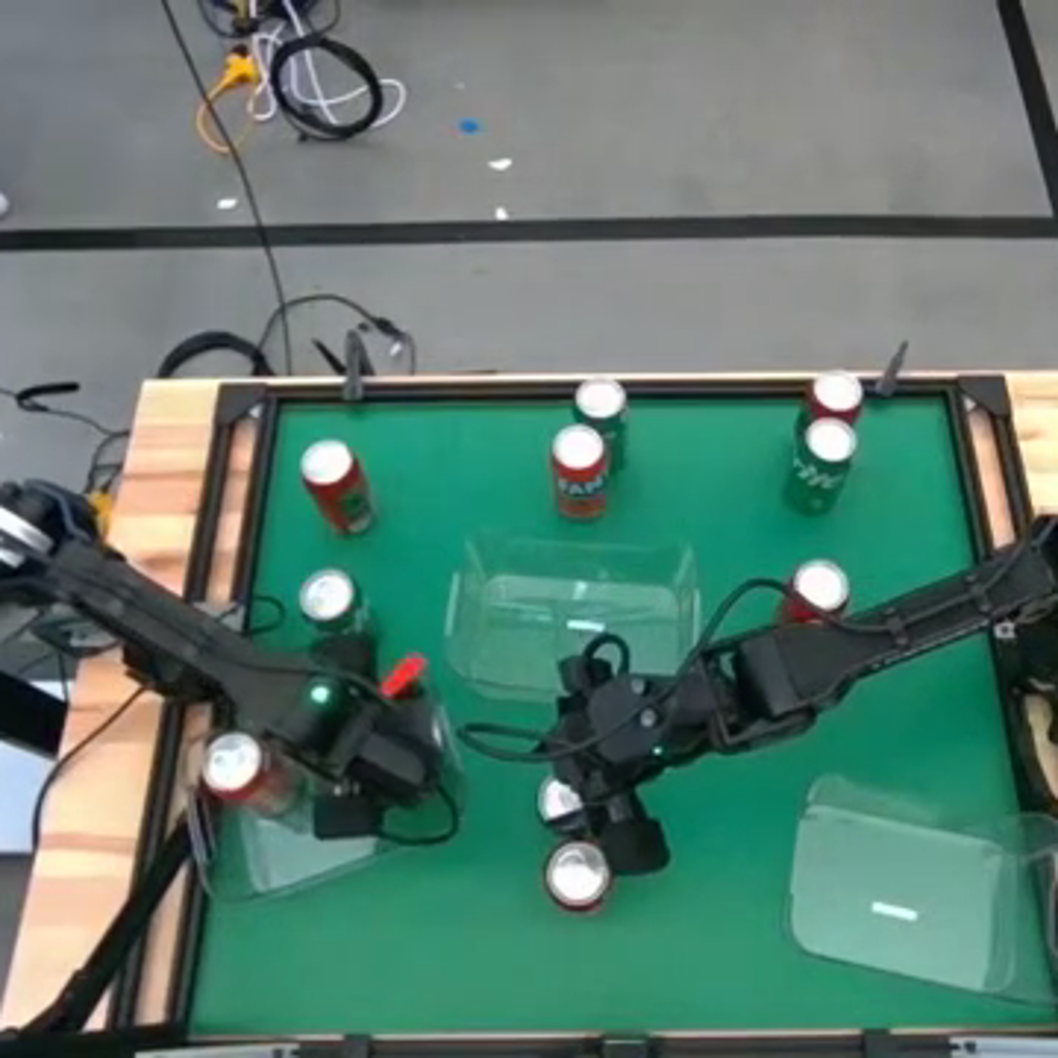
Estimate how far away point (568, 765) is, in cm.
70.2
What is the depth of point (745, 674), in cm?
68.9
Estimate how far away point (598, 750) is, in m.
0.716
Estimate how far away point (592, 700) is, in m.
0.800
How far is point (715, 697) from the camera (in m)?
0.682
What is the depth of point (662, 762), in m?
0.732
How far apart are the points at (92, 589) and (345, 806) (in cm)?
31.2
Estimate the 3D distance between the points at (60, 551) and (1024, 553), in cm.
70.5
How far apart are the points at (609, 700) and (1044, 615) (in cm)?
31.4
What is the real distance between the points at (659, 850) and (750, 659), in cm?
18.3
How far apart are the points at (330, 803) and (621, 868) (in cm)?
29.0
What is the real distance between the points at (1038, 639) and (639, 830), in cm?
44.5
